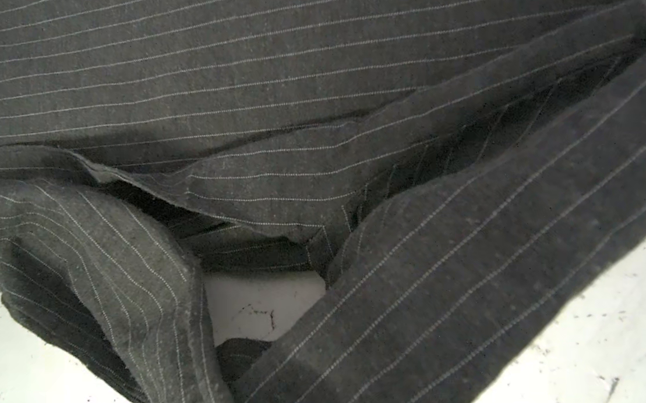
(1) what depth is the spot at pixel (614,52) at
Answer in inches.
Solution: roughly 6.9 inches
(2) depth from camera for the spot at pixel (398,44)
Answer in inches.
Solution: roughly 7.9 inches
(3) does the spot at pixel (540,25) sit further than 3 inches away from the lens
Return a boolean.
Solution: true
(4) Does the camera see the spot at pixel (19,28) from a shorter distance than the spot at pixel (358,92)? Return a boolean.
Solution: false
